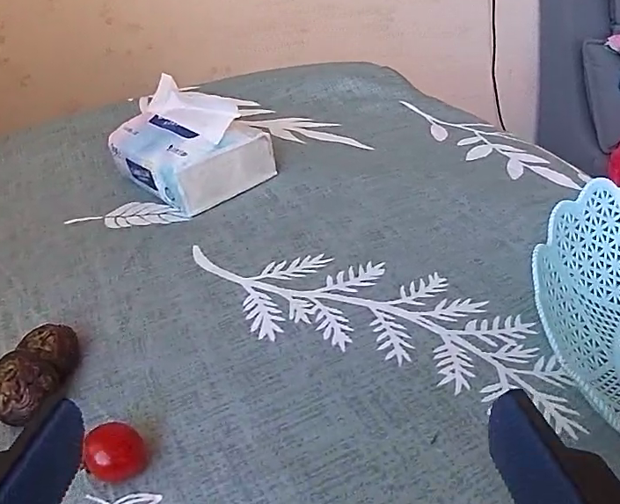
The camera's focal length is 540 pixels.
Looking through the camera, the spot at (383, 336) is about 29.7 cm away.
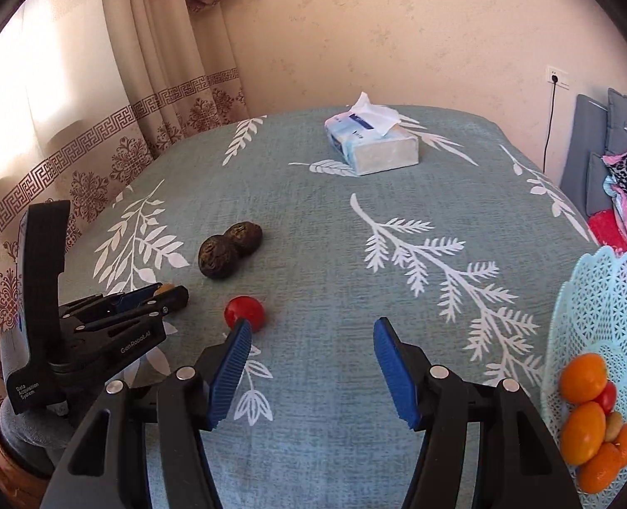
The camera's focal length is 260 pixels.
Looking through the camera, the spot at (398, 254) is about 21.4 cm away.
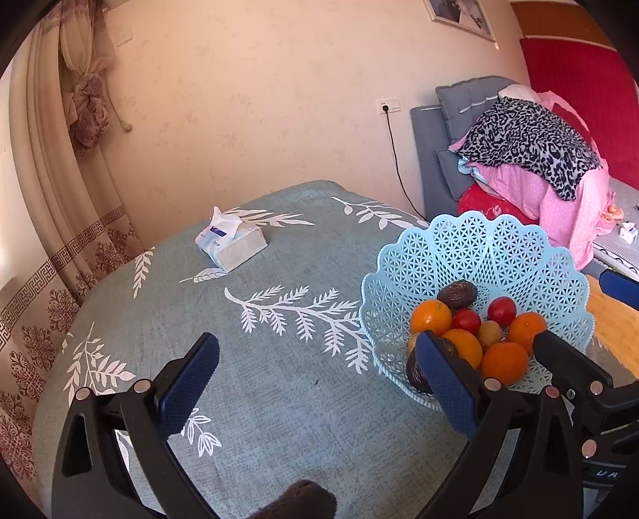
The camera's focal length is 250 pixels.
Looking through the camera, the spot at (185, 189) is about 102.9 cm away.
